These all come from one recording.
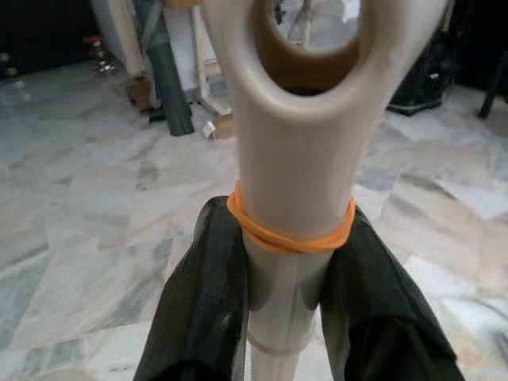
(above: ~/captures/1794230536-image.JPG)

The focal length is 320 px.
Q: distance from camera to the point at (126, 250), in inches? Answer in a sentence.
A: I'd estimate 43.5 in.
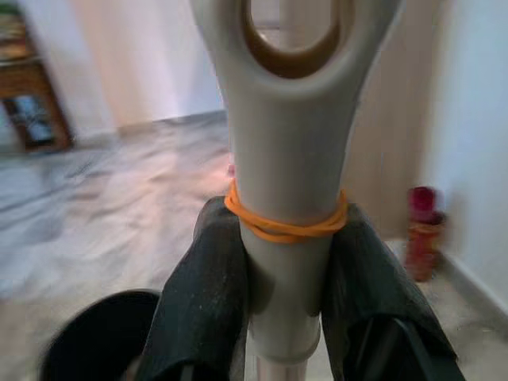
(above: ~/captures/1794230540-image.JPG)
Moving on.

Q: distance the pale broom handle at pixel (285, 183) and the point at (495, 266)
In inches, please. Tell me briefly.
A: Roughly 39.7 in in a straight line.
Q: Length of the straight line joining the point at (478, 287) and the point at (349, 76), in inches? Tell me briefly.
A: About 41.8 in, straight-line.
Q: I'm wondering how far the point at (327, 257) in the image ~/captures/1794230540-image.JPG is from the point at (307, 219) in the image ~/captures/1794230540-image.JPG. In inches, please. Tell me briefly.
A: ~0.6 in
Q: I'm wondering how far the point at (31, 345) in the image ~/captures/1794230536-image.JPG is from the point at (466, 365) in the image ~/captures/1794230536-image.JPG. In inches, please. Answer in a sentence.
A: The distance is about 43.0 in.
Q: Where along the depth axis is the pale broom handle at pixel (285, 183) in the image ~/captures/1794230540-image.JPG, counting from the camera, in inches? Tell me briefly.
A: Somewhere near 2.3 in.
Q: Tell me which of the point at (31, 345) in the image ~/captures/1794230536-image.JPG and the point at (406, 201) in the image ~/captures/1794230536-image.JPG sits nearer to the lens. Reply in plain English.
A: The point at (31, 345) in the image ~/captures/1794230536-image.JPG, by the look of it.
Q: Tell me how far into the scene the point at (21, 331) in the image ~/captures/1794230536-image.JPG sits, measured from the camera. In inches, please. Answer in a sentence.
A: The camera is 35.3 in from the point at (21, 331) in the image ~/captures/1794230536-image.JPG.
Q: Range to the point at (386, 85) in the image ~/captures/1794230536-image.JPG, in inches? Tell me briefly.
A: 2.8 in, roughly.
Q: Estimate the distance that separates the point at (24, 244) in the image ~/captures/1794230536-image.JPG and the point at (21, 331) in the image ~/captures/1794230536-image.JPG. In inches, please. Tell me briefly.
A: Just about 15.0 in.
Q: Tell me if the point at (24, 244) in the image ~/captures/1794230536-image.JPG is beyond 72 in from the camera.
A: No
